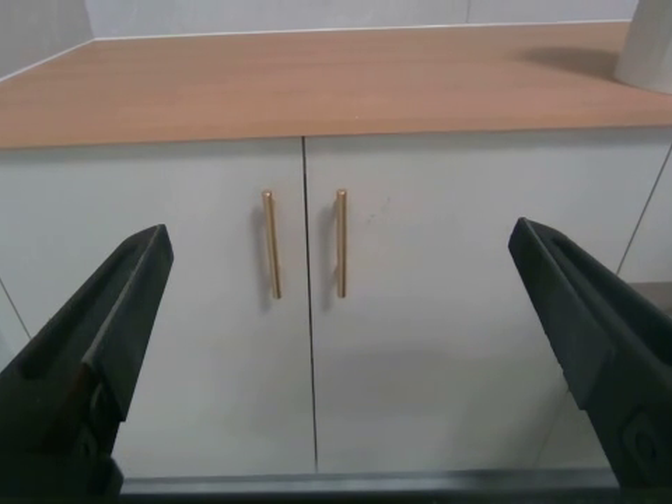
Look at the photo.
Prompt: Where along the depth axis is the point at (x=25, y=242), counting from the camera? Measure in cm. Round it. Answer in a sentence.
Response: Judging by eye, the point at (x=25, y=242) is 52 cm from the camera.

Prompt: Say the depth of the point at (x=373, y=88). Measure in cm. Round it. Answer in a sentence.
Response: The camera's distance to the point at (x=373, y=88) comes out to 57 cm.

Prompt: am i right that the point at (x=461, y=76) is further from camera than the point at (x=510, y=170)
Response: Yes

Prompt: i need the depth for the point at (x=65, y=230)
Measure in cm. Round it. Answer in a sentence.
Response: Seen from the camera, the point at (x=65, y=230) lies at a depth of 51 cm.

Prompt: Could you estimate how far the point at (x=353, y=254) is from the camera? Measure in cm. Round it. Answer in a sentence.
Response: From where the picture was taken, the point at (x=353, y=254) is about 57 cm away.

